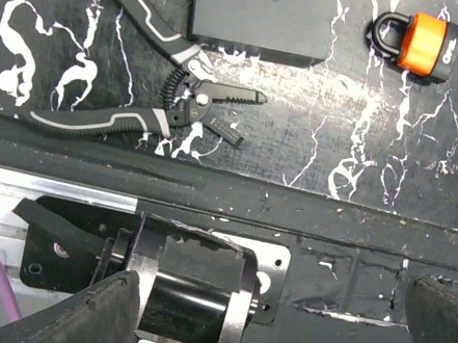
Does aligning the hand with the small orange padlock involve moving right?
Yep.

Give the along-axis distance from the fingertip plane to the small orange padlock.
For the fingertips to be even with the small orange padlock, the arm must advance 26.2 centimeters.

